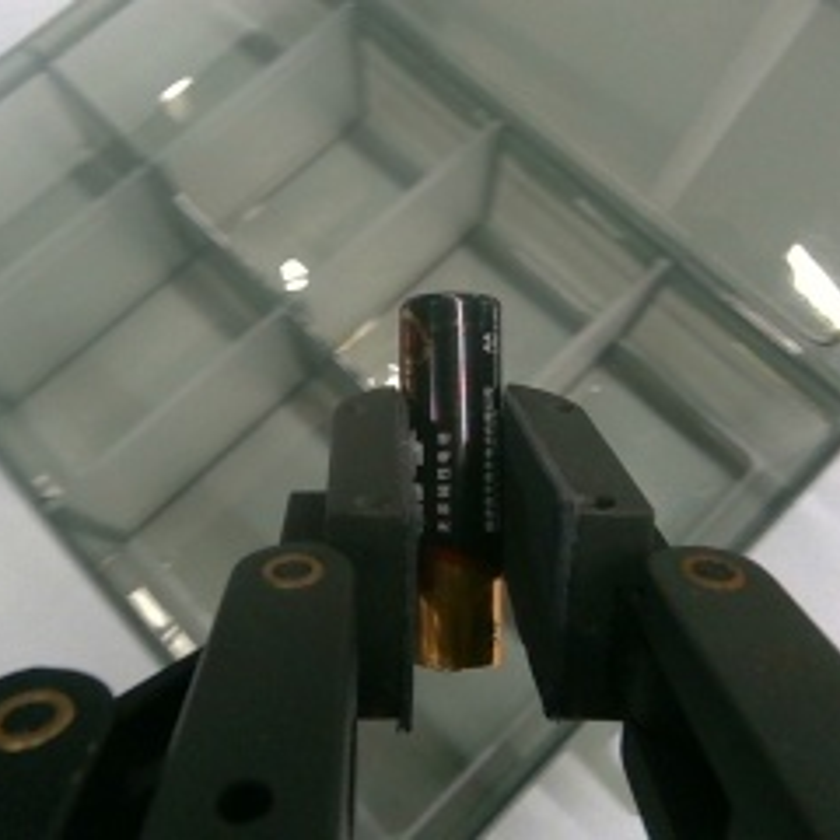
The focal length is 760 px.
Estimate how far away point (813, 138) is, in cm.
20.8
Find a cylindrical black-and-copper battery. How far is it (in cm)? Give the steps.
Position in the image: (449, 323)
Edge pixels: (449, 295), (453, 669)
Size in the image = √((453 - 449)² + (669 - 295)²) = 374 px
True size ≈ 4.8 cm
Distance from the camera = focal length · true size / size in the image = 760 · 4.8 / 374 = 9.8 cm
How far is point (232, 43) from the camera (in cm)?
23.0
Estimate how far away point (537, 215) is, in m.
0.205
